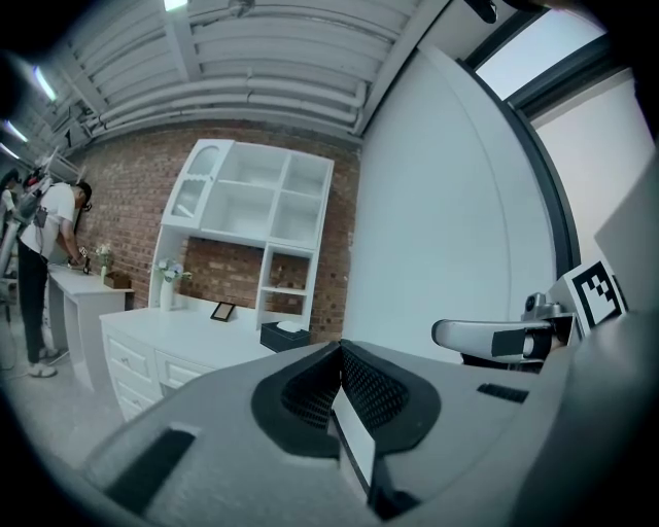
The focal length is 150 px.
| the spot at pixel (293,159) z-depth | 36.0 inches. |
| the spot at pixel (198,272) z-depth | 36.4 inches. |
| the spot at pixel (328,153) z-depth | 50.1 inches. |
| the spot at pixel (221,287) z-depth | 37.9 inches. |
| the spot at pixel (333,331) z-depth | 44.6 inches. |
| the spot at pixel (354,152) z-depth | 53.1 inches. |
